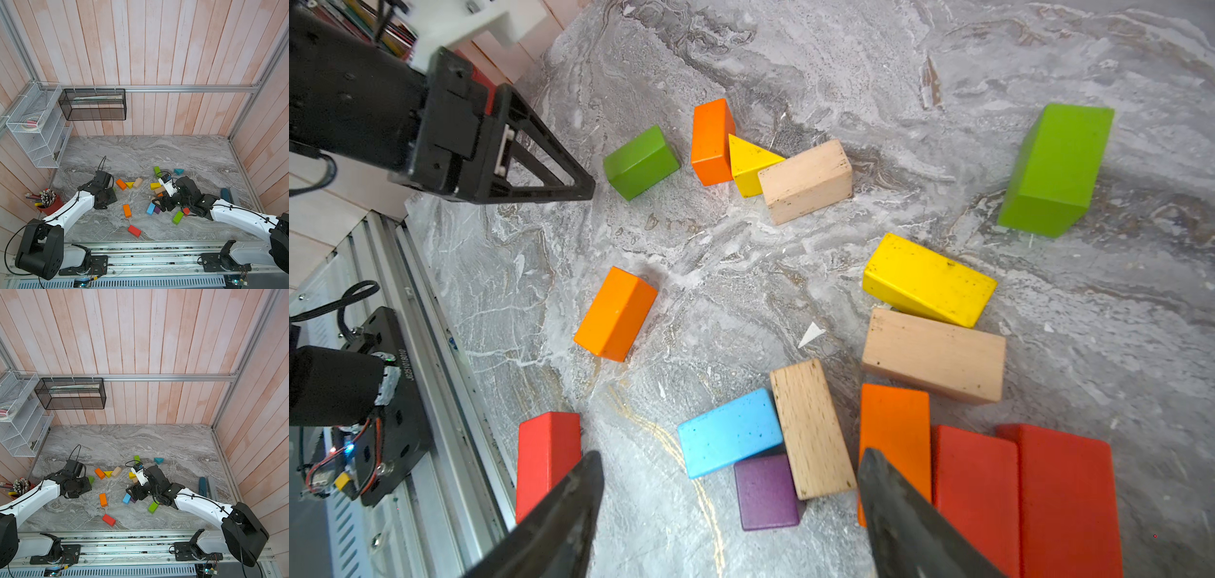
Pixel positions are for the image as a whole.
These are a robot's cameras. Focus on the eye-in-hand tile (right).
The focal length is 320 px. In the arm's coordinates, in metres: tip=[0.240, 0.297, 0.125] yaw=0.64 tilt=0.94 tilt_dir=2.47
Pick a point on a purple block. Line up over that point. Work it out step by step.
Purple block: pixel (766, 493)
Where the gripper would land: (787, 458)
Gap right in the image ≈ -0.012 m
Gap up in the image ≈ -0.015 m
Image right, in the arm's axes = (cos(yaw), sin(yaw)) = (cos(0.64), sin(0.64)) = (0.802, 0.597)
Image up, in the arm's axes = (-sin(yaw), cos(yaw)) = (-0.597, 0.802)
Move = gap right × image right + gap up × image up = -0.012 × (0.802, 0.597) + (-0.015) × (-0.597, 0.802) = (-0.001, -0.019) m
New position = tip + move = (0.240, 0.297) + (-0.001, -0.019) = (0.239, 0.278) m
Distance to move = √((-0.001)² + (-0.019)²) = 0.019 m
Lined up already (within 0.02 m)? 0.019 < 0.02, so yes
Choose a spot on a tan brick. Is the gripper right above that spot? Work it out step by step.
Tan brick: pixel (813, 430)
Where the gripper would land: (787, 458)
Gap right in the image ≈ 0.014 m
Gap up in the image ≈ 0.012 m
Image right, in the arm's axes = (cos(yaw), sin(yaw)) = (cos(0.64), sin(0.64)) = (0.802, 0.597)
Image up, in the arm's axes = (-sin(yaw), cos(yaw)) = (-0.597, 0.802)
Move = gap right × image right + gap up × image up = 0.014 × (0.802, 0.597) + 0.012 × (-0.597, 0.802) = (0.004, 0.018) m
New position = tip + move = (0.240, 0.297) + (0.004, 0.018) = (0.244, 0.315) m
Distance to move = √(0.004² + 0.018²) = 0.018 m
Lined up (within 0.02 m)? 0.018 < 0.02, so yes
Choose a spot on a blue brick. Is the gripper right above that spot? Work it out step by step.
Blue brick: pixel (730, 432)
Where the gripper would land: (787, 458)
Gap right in the image ≈ -0.032 m
Gap up in the image ≈ 0.011 m
Image right, in the arm's axes = (cos(yaw), sin(yaw)) = (cos(0.64), sin(0.64)) = (0.802, 0.597)
Image up, in the arm's axes = (-sin(yaw), cos(yaw)) = (-0.597, 0.802)
Move = gap right × image right + gap up × image up = -0.032 × (0.802, 0.597) + 0.011 × (-0.597, 0.802) = (-0.032, -0.010) m
New position = tip + move = (0.240, 0.297) + (-0.032, -0.010) = (0.208, 0.287) m
Distance to move = √((-0.032)² + (-0.010)²) = 0.034 m
Lined up (within 0.02 m)? 0.034 ≥ 0.02, so no
